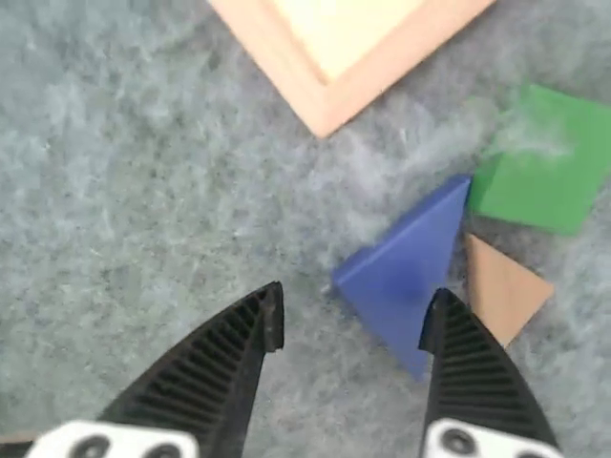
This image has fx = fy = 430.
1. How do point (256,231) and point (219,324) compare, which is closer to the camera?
point (219,324)
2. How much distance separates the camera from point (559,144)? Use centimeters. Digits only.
11.6
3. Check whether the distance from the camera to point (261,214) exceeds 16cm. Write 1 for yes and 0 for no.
0
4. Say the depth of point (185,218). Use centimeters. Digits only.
12.3
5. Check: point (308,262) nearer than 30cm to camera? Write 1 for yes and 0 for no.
1
